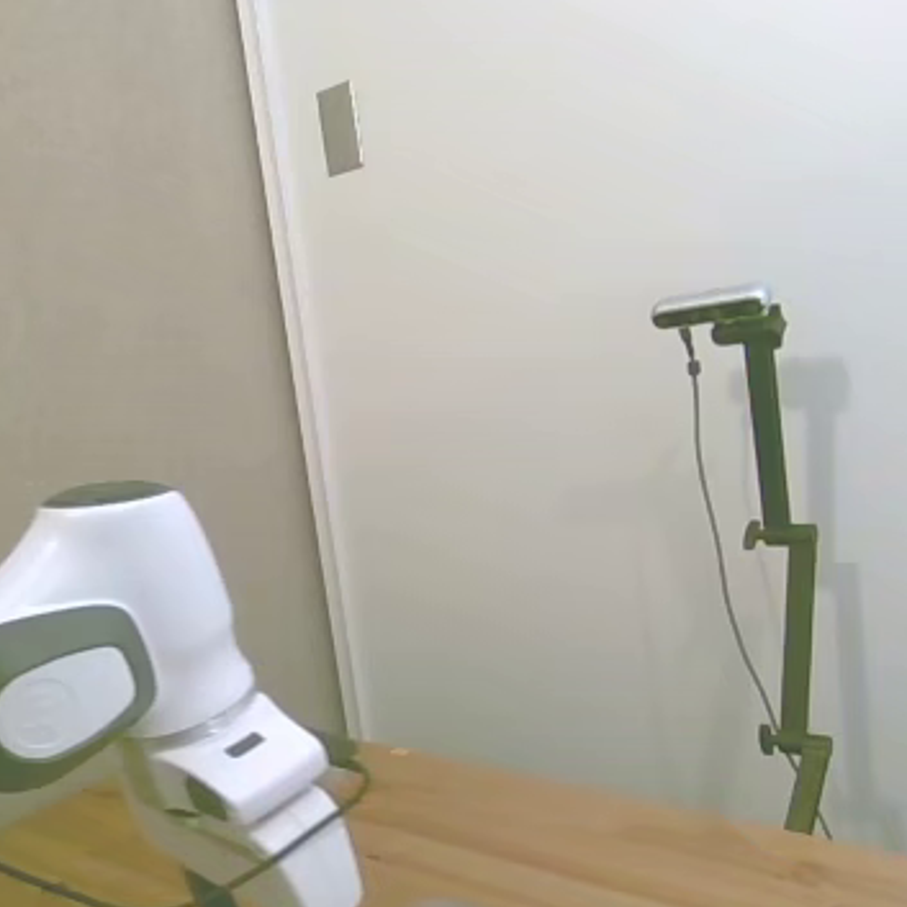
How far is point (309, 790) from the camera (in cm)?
55.7
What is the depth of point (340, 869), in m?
0.558
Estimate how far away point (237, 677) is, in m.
0.570
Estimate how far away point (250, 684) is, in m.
0.584
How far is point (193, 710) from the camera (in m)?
0.551
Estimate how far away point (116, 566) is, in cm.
51.3
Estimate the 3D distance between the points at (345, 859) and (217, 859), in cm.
9.7
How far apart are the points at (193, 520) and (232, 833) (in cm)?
18.4
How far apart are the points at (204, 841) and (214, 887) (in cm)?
7.3
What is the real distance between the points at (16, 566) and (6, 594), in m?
0.020
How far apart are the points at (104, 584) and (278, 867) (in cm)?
17.7
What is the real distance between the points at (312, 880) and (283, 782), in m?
0.056
